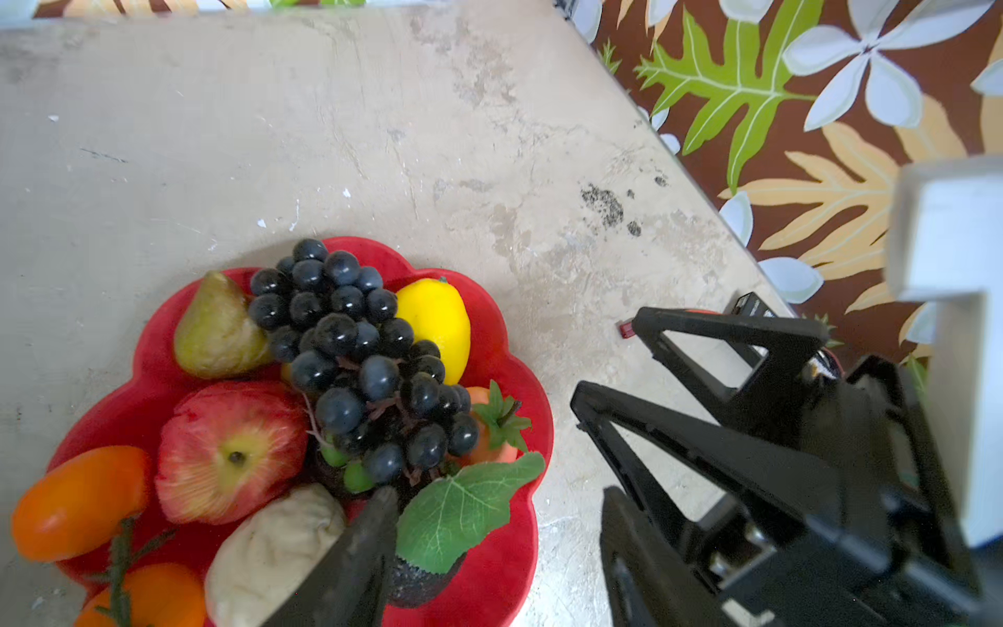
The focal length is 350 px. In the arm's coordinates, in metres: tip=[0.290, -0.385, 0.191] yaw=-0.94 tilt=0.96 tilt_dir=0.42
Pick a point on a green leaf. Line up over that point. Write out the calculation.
Green leaf: pixel (457, 508)
Spot straight below the gripper: (455, 507)
Error right in the picture ≈ 0.001 m
Error up in the picture ≈ 0.000 m
Picture right, in the arm's axes = (cos(yaw), sin(yaw)) = (cos(-0.94), sin(-0.94)) = (0.590, -0.808)
Picture up, in the arm's axes = (-sin(yaw), cos(yaw)) = (0.808, 0.590)
Move = error right × picture right + error up × picture up = 0.001 × (0.590, -0.808) + 0.000 × (0.808, 0.590) = (0.001, -0.001) m
Goal = tip + move = (0.290, -0.385) + (0.001, -0.001) = (0.291, -0.386) m
Length of the move = √(0.001² + (-0.001)²) = 0.001 m
Lined up before the move (within 0.02 m)? 0.001 < 0.02, so yes
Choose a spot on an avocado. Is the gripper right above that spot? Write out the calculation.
Avocado: pixel (416, 586)
Spot straight below the gripper: (455, 507)
Error right in the picture ≈ -0.009 m
Error up in the picture ≈ -0.032 m
Picture right, in the arm's axes = (cos(yaw), sin(yaw)) = (cos(-0.94), sin(-0.94)) = (0.590, -0.808)
Picture up, in the arm's axes = (-sin(yaw), cos(yaw)) = (0.808, 0.590)
Move = error right × picture right + error up × picture up = -0.009 × (0.590, -0.808) + (-0.032) × (0.808, 0.590) = (-0.031, -0.012) m
Goal = tip + move = (0.290, -0.385) + (-0.031, -0.012) = (0.259, -0.397) m
Length of the move = √((-0.031)² + (-0.012)²) = 0.033 m
Lined up (within 0.02 m)? 0.033 ≥ 0.02, so no
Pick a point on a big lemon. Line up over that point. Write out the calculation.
Big lemon: pixel (430, 303)
Spot straight below the gripper: (455, 507)
Error right in the picture ≈ -0.013 m
Error up in the picture ≈ 0.107 m
Picture right, in the arm's axes = (cos(yaw), sin(yaw)) = (cos(-0.94), sin(-0.94)) = (0.590, -0.808)
Picture up, in the arm's axes = (-sin(yaw), cos(yaw)) = (0.808, 0.590)
Move = error right × picture right + error up × picture up = -0.013 × (0.590, -0.808) + 0.107 × (0.808, 0.590) = (0.079, 0.074) m
Goal = tip + move = (0.290, -0.385) + (0.079, 0.074) = (0.369, -0.311) m
Length of the move = √(0.079² + 0.074²) = 0.108 m
Lined up before the move (within 0.02 m)? 0.108 ≥ 0.02, so no
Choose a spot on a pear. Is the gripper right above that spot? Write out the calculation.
Pear: pixel (221, 345)
Spot straight below the gripper: (455, 507)
Error right in the picture ≈ -0.119 m
Error up in the picture ≈ 0.072 m
Picture right, in the arm's axes = (cos(yaw), sin(yaw)) = (cos(-0.94), sin(-0.94)) = (0.590, -0.808)
Picture up, in the arm's axes = (-sin(yaw), cos(yaw)) = (0.808, 0.590)
Move = error right × picture right + error up × picture up = -0.119 × (0.590, -0.808) + 0.072 × (0.808, 0.590) = (-0.012, 0.139) m
Goal = tip + move = (0.290, -0.385) + (-0.012, 0.139) = (0.278, -0.246) m
Length of the move = √((-0.012)² + 0.139²) = 0.140 m
Lined up (within 0.02 m)? 0.140 ≥ 0.02, so no
